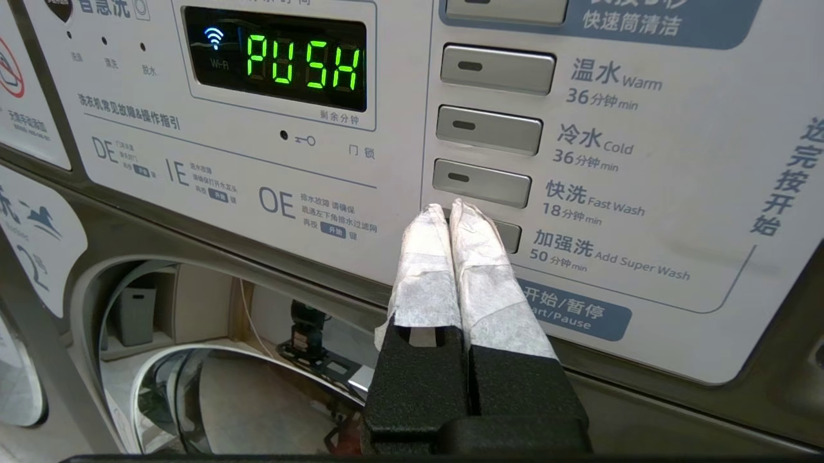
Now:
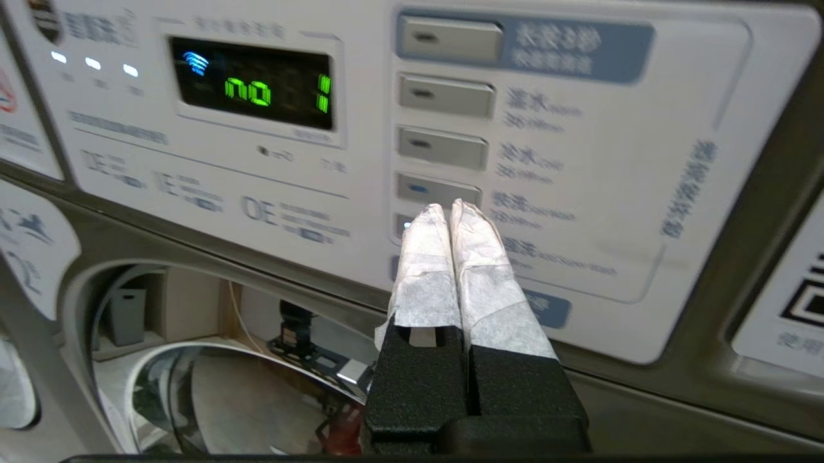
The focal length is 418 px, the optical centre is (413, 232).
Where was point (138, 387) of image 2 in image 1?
[144, 389]
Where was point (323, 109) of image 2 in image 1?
[352, 86]
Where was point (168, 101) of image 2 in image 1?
[182, 81]
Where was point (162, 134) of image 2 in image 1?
[175, 118]
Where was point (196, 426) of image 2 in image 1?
[202, 431]
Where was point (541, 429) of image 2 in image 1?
on the gripper
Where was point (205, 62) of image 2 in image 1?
[221, 35]
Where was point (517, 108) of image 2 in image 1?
[582, 81]
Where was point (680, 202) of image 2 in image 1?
[780, 193]
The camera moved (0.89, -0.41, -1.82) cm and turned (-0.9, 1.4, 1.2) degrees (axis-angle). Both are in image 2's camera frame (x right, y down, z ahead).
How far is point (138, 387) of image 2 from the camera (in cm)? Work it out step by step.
Same point in image 1: (144, 389)
Lens distortion: small
Corrected for the turn = (144, 389) rotated by (0.9, -1.4, -1.2) degrees = (134, 390)
Shift in x = 134 - 138 = -4 px, too small to triangulate
Depth ≈ 42.2 cm
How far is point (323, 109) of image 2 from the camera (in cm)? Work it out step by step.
Same point in image 1: (352, 86)
Lens distortion: small
Corrected for the turn = (352, 86) rotated by (0.9, -1.4, -1.2) degrees = (338, 79)
Shift in y = 79 - 109 = -30 px
Pixels from centre = 79 - 232 = -153 px
Depth = (focal length × move down - pixels from centre × move ahead) / shift = (418 × (-0.41) - (-153) × (-1.82)) / (-30) = (-171.38 - 278.46) / (-30) = -449.84 / (-30) = 15.0 cm
